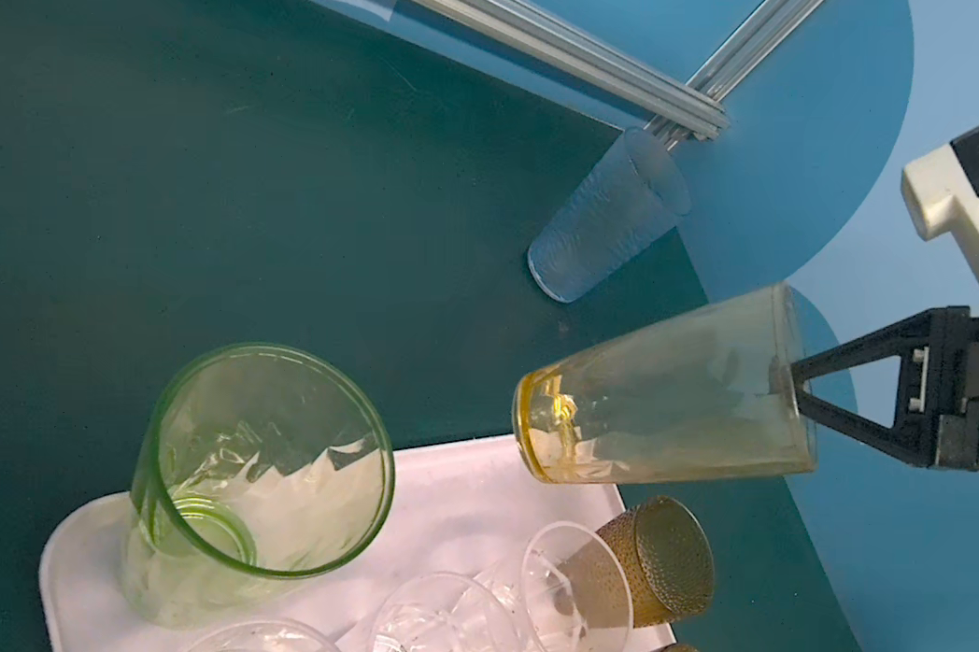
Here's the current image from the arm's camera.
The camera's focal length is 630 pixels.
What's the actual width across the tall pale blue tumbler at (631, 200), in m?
0.074 metres
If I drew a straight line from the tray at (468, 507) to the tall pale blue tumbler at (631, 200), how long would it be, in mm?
261 millimetres
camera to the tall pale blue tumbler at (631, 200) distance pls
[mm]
501 millimetres
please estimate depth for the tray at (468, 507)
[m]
0.429 metres
